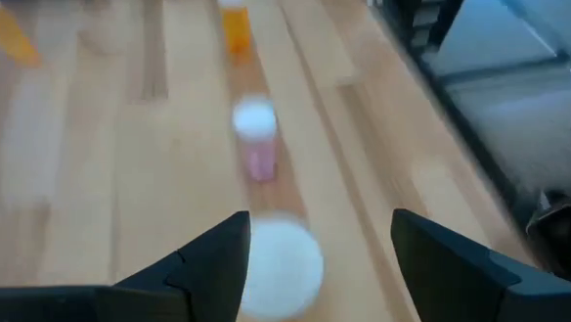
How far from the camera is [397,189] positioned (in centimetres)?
24.1

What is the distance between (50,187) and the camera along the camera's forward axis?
240mm

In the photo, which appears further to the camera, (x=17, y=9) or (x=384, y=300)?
(x=17, y=9)

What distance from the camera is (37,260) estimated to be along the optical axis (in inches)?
8.28

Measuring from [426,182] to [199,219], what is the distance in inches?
6.86

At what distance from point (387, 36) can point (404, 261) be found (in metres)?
0.309

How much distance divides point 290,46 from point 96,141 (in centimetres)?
20.4

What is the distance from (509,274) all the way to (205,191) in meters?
0.207

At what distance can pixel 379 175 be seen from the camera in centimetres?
24.8

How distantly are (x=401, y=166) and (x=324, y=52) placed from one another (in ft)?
0.487

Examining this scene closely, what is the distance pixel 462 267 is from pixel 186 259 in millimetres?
61

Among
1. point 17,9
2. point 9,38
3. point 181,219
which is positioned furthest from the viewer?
point 17,9

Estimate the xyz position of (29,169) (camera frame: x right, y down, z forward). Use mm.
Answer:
(-200, 7, 249)

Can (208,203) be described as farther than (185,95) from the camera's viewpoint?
No

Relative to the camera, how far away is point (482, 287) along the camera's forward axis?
6.1 cm

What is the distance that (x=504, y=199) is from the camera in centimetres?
23.6

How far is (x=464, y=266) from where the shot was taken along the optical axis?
66 mm

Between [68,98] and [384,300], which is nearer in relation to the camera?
[384,300]

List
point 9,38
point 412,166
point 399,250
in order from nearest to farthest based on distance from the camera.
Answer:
point 399,250 < point 412,166 < point 9,38

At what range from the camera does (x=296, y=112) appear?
28.3 cm

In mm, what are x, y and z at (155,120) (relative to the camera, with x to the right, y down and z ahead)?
(-112, -35, 276)

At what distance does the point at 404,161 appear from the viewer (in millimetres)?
255

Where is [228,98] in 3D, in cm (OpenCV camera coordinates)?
(-5.2, -5.7, 29.1)
